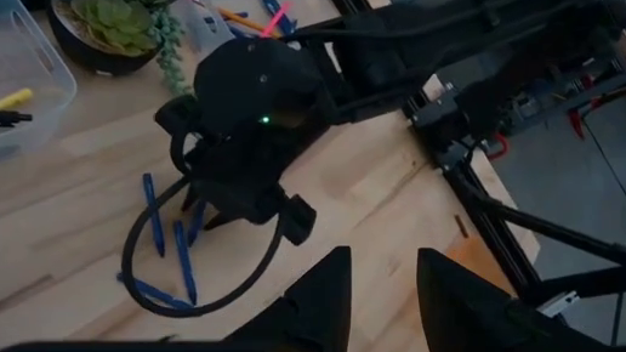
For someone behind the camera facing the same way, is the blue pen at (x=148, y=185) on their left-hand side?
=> Yes.
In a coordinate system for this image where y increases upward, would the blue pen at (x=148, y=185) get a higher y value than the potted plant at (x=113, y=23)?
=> No.
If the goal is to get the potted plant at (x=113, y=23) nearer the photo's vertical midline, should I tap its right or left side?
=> Left.
